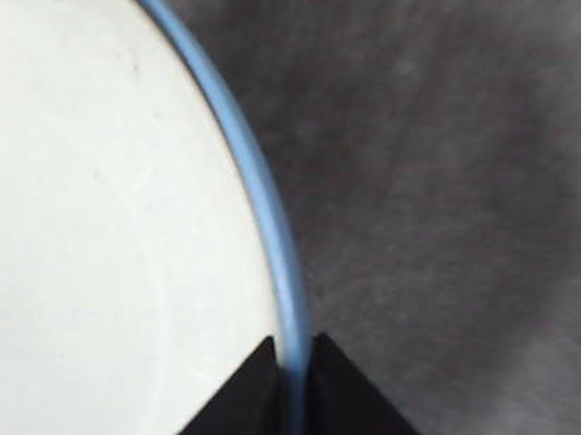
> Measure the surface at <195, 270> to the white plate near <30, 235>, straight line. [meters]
About 0.045 m.
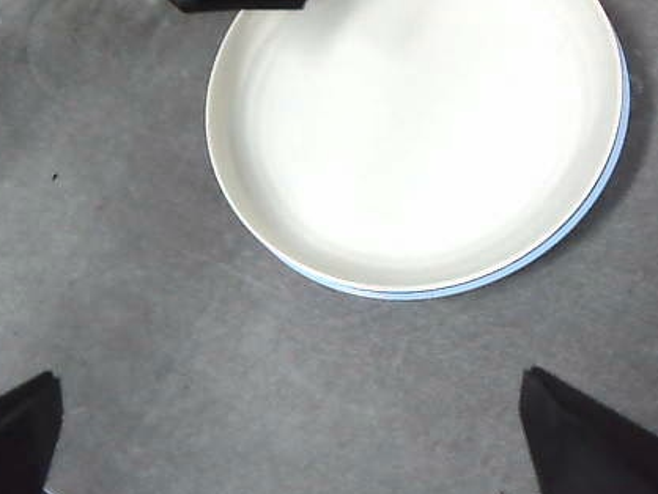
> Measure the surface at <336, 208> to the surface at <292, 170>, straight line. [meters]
About 0.034 m.
